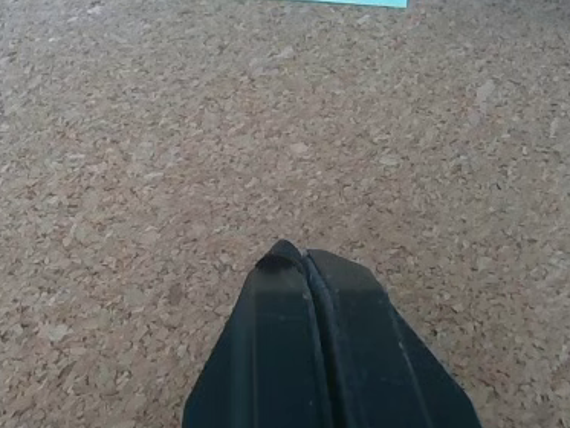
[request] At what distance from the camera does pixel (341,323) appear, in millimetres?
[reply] 78
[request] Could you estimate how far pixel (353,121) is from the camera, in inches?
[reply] 5.4
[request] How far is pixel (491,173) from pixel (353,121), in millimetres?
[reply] 32
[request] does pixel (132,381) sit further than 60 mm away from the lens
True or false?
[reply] True
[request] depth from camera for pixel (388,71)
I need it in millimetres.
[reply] 148
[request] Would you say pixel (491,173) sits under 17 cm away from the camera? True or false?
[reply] True
